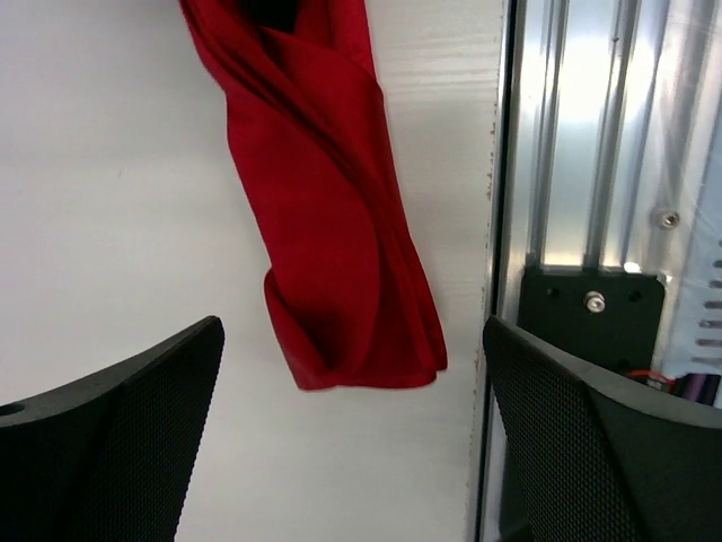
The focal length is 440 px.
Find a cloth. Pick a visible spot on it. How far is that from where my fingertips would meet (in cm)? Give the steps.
Where the fingertips would meet: pixel (352, 327), depth ≈ 14.9 cm
Cloth: pixel (350, 302), depth ≈ 23.8 cm
Ahead = object depth - fingertip depth = 23.8 - 14.9 = 8.9 cm
Right of the fingertips ≈ -0.3 cm
Down from the fingertips ≈ -0.3 cm
Total distance = √(ahead² + right² + down²) = √(8.9² + (-0.3)² + (-0.3)²) = 8.9 cm
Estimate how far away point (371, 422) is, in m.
0.296
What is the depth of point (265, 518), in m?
0.346
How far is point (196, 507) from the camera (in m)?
0.354
